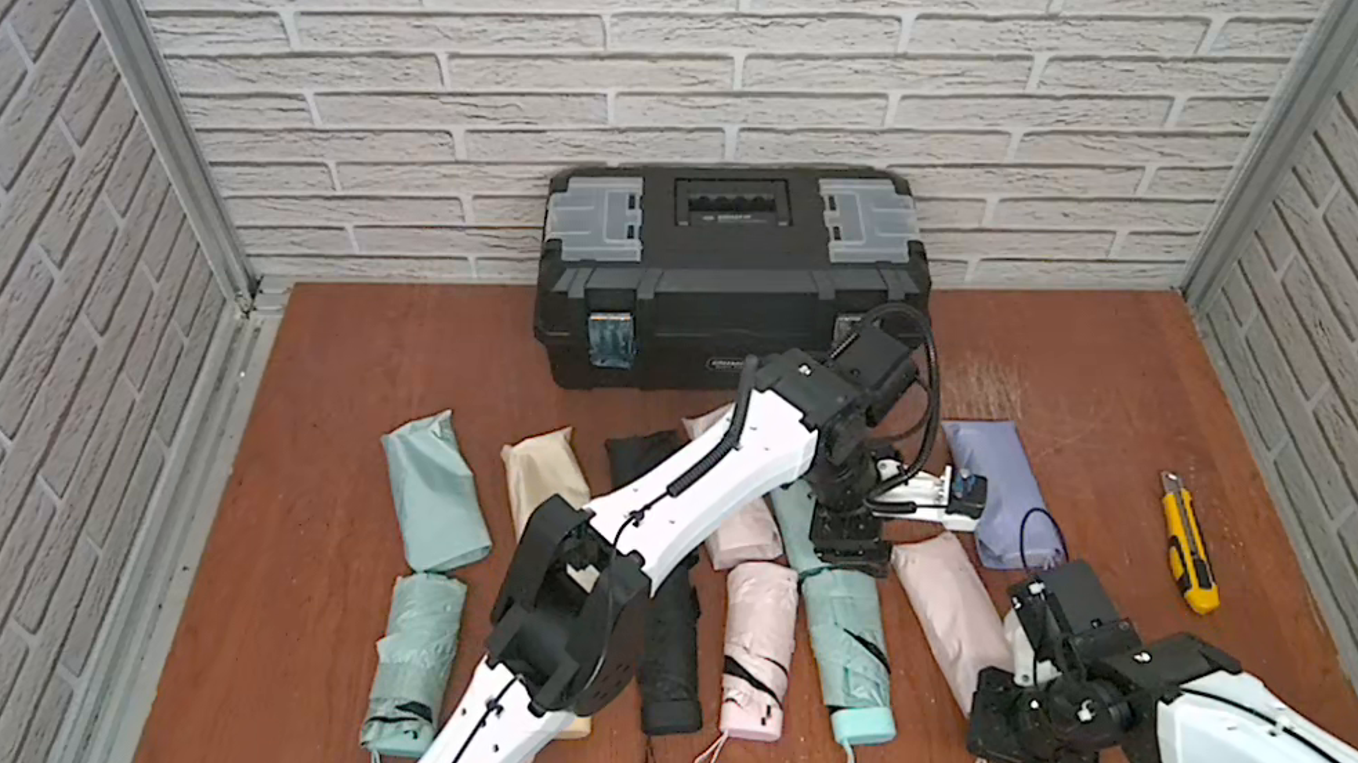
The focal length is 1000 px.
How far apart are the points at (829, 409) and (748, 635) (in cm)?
27.9
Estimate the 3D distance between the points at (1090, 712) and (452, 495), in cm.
63.1
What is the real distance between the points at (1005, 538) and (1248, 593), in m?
0.24
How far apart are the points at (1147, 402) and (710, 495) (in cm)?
68.9
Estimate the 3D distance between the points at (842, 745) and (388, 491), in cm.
51.2
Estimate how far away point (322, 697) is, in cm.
90.7
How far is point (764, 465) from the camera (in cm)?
69.6
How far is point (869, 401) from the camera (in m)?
0.79
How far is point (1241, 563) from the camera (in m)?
1.00
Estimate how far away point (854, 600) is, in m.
0.93
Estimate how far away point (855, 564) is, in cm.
87.4
